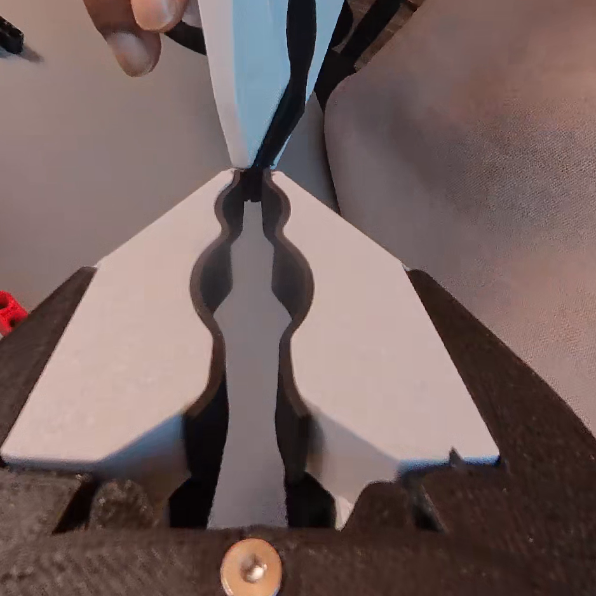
Compute the depth of point column 41, row 454 in camera coordinates. Answer: approximately 66 millimeters
Say the depth of point column 91, row 367. Answer: approximately 76 millimeters
Check which of point column 455, row 56 and point column 20, row 342 is farther from the camera. Answer: point column 455, row 56
Measured from the camera, is point column 513, row 289 farther than point column 66, row 345? Answer: yes
